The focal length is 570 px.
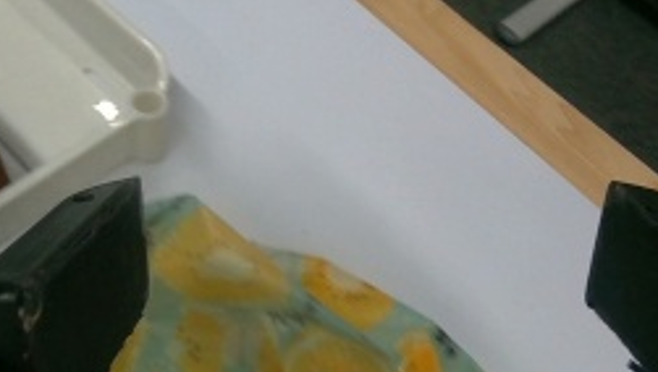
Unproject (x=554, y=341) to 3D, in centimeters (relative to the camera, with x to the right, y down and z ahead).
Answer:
(11.0, 7.6, 28.1)

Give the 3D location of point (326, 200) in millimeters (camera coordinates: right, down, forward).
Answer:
(-2, 7, 287)

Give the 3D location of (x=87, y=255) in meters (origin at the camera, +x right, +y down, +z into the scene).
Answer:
(-0.031, 0.009, 0.073)

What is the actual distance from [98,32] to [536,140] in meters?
0.271

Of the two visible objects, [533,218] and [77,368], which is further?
[533,218]

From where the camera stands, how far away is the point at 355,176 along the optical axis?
299mm

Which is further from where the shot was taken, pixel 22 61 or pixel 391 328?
pixel 22 61

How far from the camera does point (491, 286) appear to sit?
0.287 m

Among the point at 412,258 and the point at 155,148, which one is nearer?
the point at 155,148

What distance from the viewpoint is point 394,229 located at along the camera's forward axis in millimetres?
288

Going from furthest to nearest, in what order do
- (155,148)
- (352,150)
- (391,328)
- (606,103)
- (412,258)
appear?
(606,103) → (352,150) → (412,258) → (155,148) → (391,328)

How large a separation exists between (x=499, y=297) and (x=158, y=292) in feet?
0.558

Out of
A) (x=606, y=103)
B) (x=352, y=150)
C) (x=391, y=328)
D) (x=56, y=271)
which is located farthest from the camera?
(x=606, y=103)

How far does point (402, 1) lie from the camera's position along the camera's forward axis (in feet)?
1.348

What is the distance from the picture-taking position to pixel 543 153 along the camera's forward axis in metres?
0.371

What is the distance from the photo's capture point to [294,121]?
0.305m

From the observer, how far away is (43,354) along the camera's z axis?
0.207 feet

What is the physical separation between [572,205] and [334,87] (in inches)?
5.94

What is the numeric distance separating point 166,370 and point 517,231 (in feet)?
0.644

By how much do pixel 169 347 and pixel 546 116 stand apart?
0.296m

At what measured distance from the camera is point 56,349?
66 mm

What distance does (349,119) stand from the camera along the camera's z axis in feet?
1.038

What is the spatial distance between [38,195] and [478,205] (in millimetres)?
214
